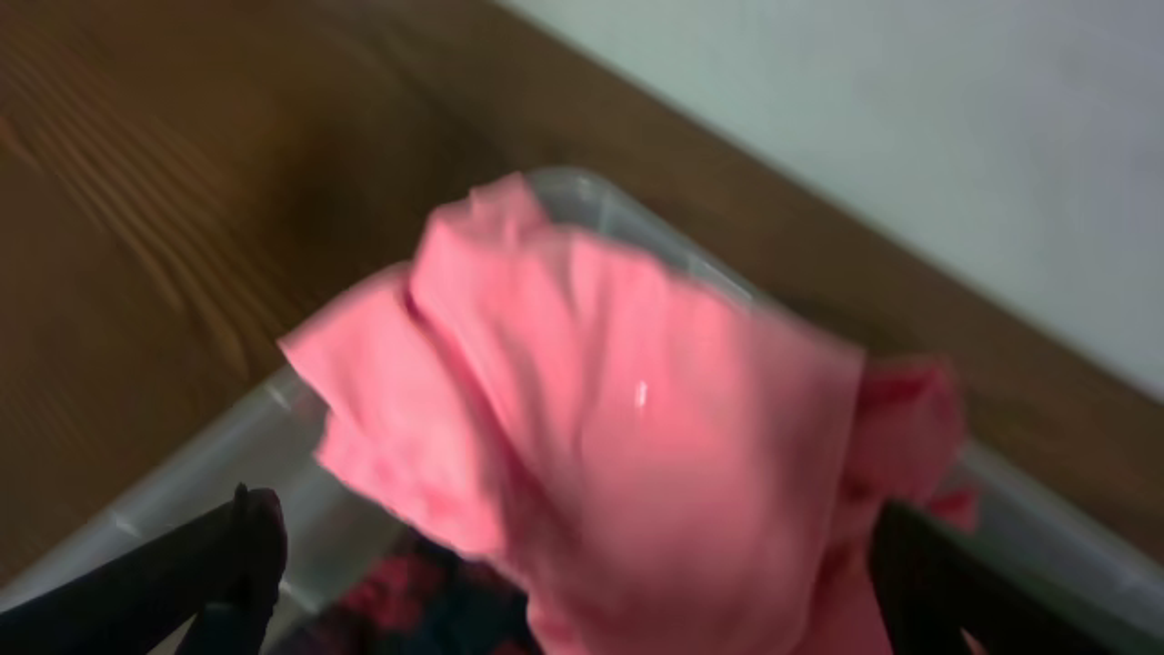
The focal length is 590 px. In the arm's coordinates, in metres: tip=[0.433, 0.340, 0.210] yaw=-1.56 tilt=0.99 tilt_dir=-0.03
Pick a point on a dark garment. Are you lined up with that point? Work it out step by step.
Dark garment: pixel (433, 606)
Spot straight below the gripper: (560, 612)
Gap right in the picture ≈ -0.045 m
Gap up in the picture ≈ 0.005 m
Picture right, in the arm's axes = (cos(yaw), sin(yaw)) = (cos(-1.56), sin(-1.56)) = (0.011, -1.000)
Picture up, in the arm's axes = (-sin(yaw), cos(yaw)) = (1.000, 0.011)
Move = gap right * picture right + gap up * picture up = -0.045 * (0.011, -1.000) + 0.005 * (1.000, 0.011) = (0.005, 0.045) m
New position = tip + move = (0.433, 0.340) + (0.005, 0.045) = (0.438, 0.385) m
Length of the move = sqrt(0.005^2 + 0.045^2) = 0.045 m
Lined up (within 0.02 m)? 0.045 >= 0.02, so no
